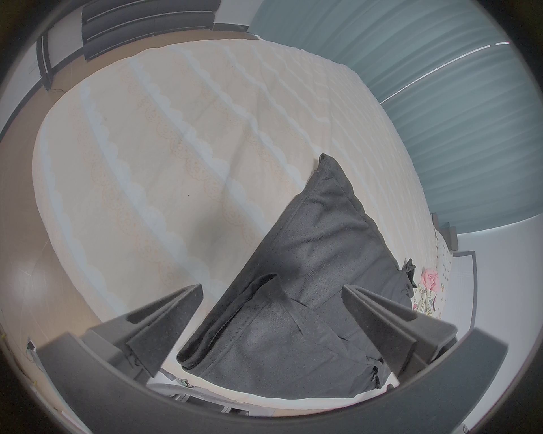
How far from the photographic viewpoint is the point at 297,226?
164 mm

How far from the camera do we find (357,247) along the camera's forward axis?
0.209 meters

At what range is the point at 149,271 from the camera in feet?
0.312

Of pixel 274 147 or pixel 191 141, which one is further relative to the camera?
pixel 274 147

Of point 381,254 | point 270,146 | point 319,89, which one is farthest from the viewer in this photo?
point 319,89

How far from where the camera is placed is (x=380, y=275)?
242 millimetres

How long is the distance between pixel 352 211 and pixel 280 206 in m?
0.125

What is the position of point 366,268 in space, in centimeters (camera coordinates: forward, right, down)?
(21.6, 16.3, 8.6)

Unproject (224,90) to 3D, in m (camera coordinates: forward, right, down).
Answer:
(0.160, -0.065, -0.178)

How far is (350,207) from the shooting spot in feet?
0.687

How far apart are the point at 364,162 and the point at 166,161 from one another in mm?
369

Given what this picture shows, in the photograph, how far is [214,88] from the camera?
0.502 feet

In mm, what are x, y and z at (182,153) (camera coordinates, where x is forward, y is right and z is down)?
(124, -86, -62)

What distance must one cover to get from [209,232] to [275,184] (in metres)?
0.089

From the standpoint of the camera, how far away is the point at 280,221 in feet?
0.524

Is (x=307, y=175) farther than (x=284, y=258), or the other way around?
(x=307, y=175)

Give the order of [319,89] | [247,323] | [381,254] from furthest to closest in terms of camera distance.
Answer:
1. [319,89]
2. [381,254]
3. [247,323]

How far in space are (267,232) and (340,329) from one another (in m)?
0.185

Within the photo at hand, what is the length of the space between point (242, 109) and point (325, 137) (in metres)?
0.152

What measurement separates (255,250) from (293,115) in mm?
221

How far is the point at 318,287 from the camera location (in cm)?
16.1

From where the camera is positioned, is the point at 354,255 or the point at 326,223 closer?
the point at 326,223

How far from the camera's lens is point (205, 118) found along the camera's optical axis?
0.141m
